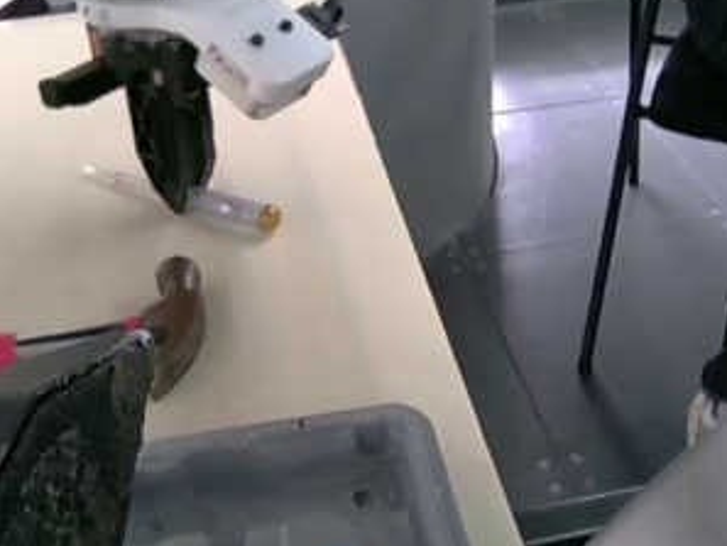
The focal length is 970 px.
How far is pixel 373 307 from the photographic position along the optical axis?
404 millimetres

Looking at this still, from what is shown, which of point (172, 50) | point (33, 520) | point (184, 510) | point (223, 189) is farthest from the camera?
point (223, 189)

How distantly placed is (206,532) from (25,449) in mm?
246

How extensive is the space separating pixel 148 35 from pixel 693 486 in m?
0.298

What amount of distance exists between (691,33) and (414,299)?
859 mm

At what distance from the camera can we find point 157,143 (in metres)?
0.438

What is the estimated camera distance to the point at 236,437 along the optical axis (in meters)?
0.321

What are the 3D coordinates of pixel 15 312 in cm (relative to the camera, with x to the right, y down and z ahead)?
(-15.0, 1.7, 42.2)

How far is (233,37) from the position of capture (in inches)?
14.79

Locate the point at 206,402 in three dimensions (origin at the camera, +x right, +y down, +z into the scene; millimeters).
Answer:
(-59, 49, 367)

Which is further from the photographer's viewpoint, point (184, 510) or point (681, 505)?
point (681, 505)

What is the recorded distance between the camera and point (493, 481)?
12.78 inches

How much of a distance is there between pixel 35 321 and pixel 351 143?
18.5 cm

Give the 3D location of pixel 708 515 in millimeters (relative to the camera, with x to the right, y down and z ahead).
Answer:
(144, 101, 400)

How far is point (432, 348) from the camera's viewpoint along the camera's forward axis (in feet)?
1.249

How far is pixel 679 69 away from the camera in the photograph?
44.70 inches

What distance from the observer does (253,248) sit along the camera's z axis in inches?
17.43

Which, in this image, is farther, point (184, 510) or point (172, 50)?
point (172, 50)

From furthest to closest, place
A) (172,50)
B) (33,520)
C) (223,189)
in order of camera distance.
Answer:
(223,189)
(172,50)
(33,520)

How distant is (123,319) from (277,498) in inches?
4.82

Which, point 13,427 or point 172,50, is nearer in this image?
point 13,427

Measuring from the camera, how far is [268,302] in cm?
41.1

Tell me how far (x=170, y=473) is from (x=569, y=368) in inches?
40.53
